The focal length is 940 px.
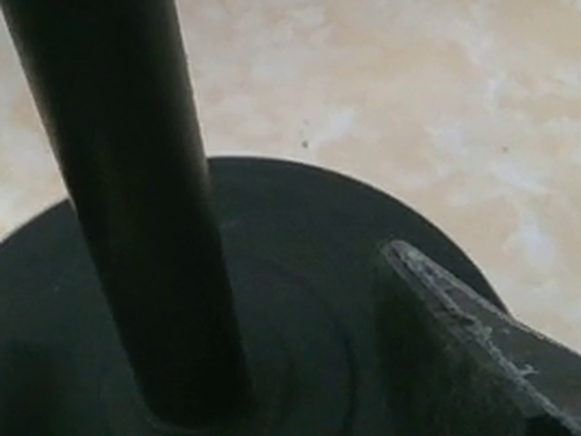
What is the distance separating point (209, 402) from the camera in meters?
0.142

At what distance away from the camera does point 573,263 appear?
349 mm

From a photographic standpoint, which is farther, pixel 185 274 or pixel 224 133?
pixel 224 133

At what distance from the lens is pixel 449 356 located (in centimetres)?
11.1

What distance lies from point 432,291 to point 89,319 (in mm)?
60

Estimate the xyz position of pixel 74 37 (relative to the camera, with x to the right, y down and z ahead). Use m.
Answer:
(-0.021, -0.018, 0.090)

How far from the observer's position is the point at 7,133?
374mm

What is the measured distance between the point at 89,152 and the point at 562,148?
1.008 ft

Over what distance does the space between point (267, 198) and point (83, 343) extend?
47 millimetres

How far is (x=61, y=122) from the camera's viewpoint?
0.101 m

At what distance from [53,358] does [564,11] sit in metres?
0.345

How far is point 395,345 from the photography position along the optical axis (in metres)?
0.139

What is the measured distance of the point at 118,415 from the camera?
0.142 metres

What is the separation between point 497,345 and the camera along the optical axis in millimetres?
105

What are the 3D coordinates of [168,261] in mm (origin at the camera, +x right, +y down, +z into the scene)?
(-16, 5, 119)

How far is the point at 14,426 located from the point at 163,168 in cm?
5.6

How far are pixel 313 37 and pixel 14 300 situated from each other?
27.8 centimetres

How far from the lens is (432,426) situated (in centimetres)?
11.8

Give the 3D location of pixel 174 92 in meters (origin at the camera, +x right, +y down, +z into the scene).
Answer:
(-0.013, -0.014, 0.104)
